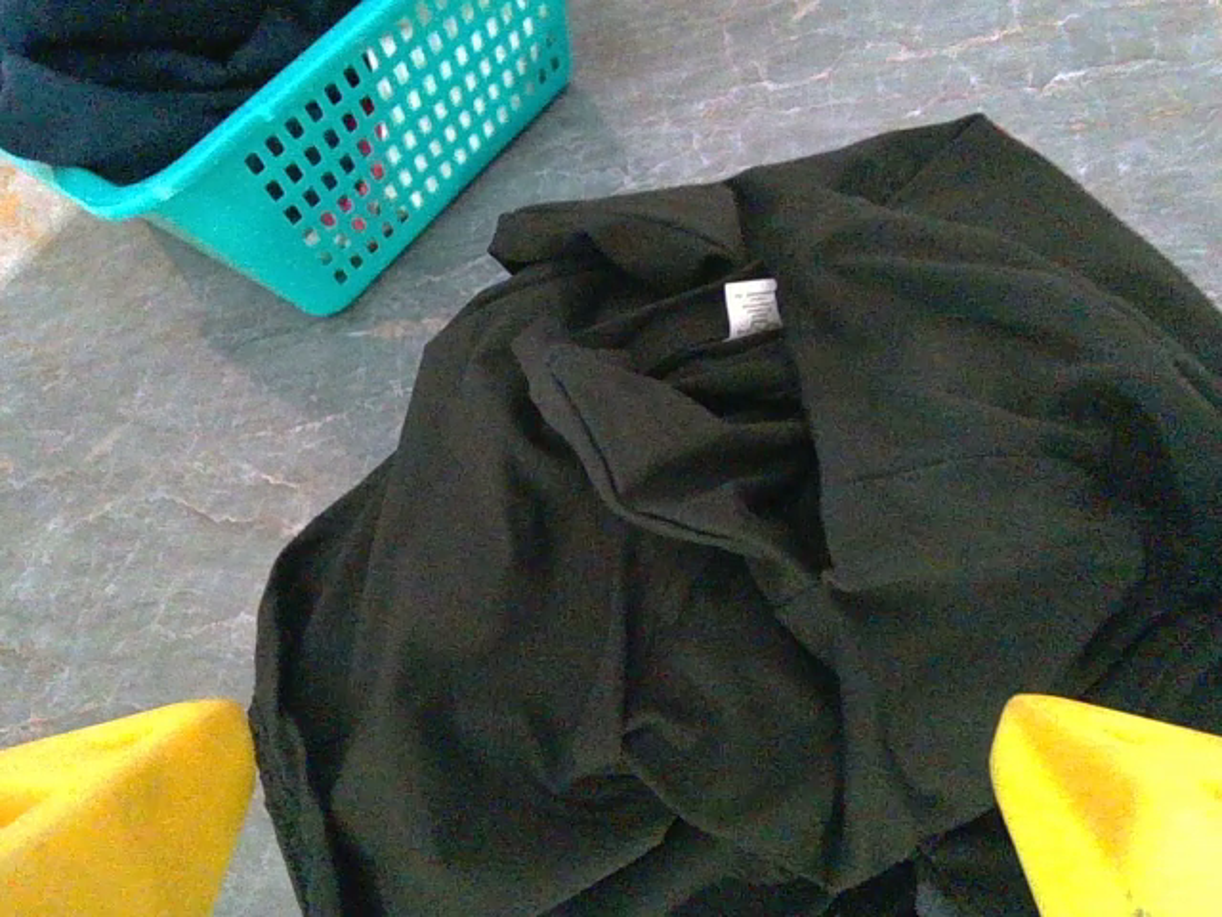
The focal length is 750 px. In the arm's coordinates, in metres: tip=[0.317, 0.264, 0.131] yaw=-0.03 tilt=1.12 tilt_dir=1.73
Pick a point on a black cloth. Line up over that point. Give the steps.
Black cloth: at (680, 610)
Spot straight below the gripper: (761, 839)
Offset right in the picture ≈ -0.015 m
Offset up in the picture ≈ 0.054 m
Picture right, in the arm's axes = (cos(yaw), sin(yaw)) = (cos(-0.03), sin(-0.03)) = (1.000, -0.030)
Picture up, in the arm's axes = (-sin(yaw), cos(yaw)) = (0.030, 1.000)
Move = offset right × picture right + offset up × picture up = -0.015 × (1.000, -0.030) + 0.054 × (0.030, 1.000) = (-0.013, 0.054) m
New position = tip + move = (0.317, 0.264) + (-0.013, 0.054) = (0.304, 0.318) m
Length of the move = √((-0.013)² + 0.054²) = 0.056 m
Already lined up (within 0.02 m)? 0.056 ≥ 0.02, so no
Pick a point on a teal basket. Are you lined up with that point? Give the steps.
Teal basket: at (319, 180)
Spot straight below the gripper: (761, 839)
Offset right in the picture ≈ -0.146 m
Offset up in the picture ≈ 0.244 m
Picture right, in the arm's axes = (cos(yaw), sin(yaw)) = (cos(-0.03), sin(-0.03)) = (1.000, -0.030)
Picture up, in the arm's axes = (-sin(yaw), cos(yaw)) = (0.030, 1.000)
Move = offset right × picture right + offset up × picture up = -0.146 × (1.000, -0.030) + 0.244 × (0.030, 1.000) = (-0.139, 0.248) m
New position = tip + move = (0.317, 0.264) + (-0.139, 0.248) = (0.178, 0.512) m
Length of the move = √((-0.139)² + 0.248²) = 0.284 m
Lined up (within 0.02 m)? 0.284 ≥ 0.02, so no
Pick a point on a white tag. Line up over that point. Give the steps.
White tag: at (753, 310)
Spot straight below the gripper: (761, 839)
Offset right in the picture ≈ 0.017 m
Offset up in the picture ≈ 0.139 m
Picture right, in the arm's axes = (cos(yaw), sin(yaw)) = (cos(-0.03), sin(-0.03)) = (1.000, -0.030)
Picture up, in the arm's axes = (-sin(yaw), cos(yaw)) = (0.030, 1.000)
Move = offset right × picture right + offset up × picture up = 0.017 × (1.000, -0.030) + 0.139 × (0.030, 1.000) = (0.021, 0.138) m
New position = tip + move = (0.317, 0.264) + (0.021, 0.138) = (0.338, 0.402) m
Length of the move = √(0.021² + 0.138²) = 0.140 m
Already lined up (within 0.02 m)? 0.140 ≥ 0.02, so no
